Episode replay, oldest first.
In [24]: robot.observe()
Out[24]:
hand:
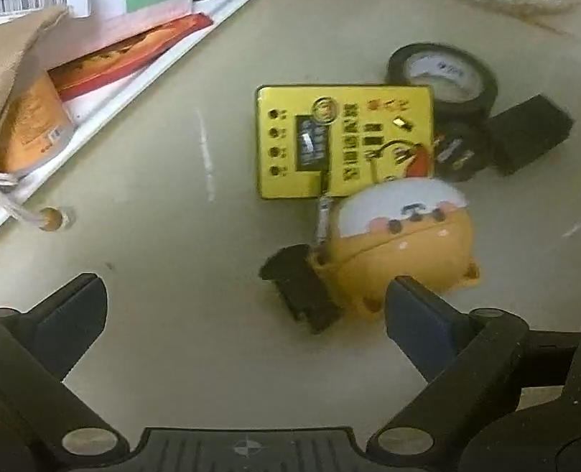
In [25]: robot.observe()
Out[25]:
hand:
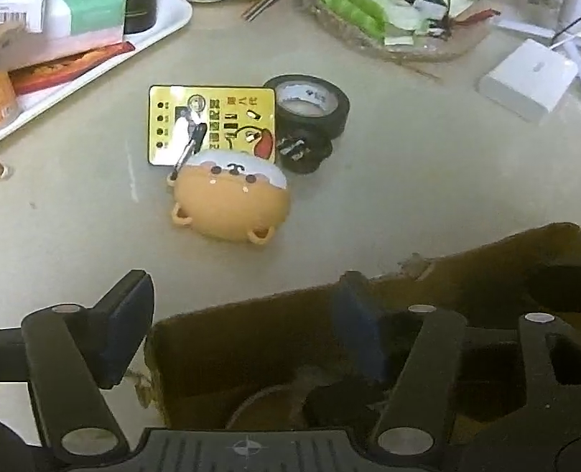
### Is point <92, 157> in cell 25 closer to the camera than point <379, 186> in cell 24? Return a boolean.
false

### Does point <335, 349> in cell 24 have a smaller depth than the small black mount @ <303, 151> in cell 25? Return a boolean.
true

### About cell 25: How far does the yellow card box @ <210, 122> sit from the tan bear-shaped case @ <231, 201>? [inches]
approx. 2.8 inches

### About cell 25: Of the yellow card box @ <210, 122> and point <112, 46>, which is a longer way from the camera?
point <112, 46>

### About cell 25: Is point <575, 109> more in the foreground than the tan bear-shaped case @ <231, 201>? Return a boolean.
false

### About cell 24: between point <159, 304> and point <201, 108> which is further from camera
point <201, 108>

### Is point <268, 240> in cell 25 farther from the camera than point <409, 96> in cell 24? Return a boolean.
true

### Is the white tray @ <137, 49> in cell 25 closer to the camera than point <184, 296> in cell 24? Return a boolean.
false

